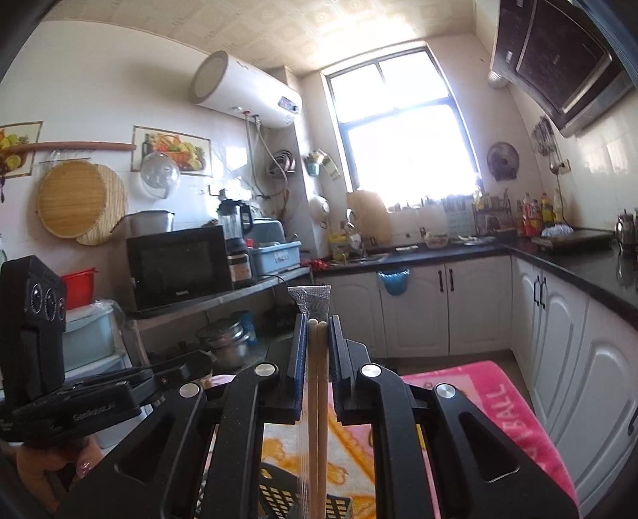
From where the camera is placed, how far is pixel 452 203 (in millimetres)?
1633

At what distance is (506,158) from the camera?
1.31m

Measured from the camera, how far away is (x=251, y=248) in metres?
1.26

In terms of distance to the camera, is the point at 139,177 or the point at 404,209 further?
the point at 404,209

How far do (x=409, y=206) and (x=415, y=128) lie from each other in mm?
727

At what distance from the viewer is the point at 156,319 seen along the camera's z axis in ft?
2.28

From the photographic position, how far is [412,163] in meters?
1.83

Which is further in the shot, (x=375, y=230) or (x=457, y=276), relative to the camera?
(x=375, y=230)

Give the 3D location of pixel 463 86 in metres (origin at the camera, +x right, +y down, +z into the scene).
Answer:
(1.243, -1.491, 1.391)

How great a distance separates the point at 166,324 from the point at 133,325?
488mm

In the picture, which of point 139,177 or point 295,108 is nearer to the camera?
point 139,177

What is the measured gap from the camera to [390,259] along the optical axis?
1504 millimetres

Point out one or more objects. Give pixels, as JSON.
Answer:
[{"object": "black perforated basket", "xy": [279, 495]}, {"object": "clear wrapper", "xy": [318, 383]}]

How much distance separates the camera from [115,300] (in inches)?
32.04

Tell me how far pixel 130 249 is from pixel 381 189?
1879mm

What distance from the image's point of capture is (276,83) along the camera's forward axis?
146.5 cm

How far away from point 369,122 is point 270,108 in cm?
94.9

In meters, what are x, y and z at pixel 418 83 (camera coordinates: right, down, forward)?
(0.942, -1.658, 1.670)
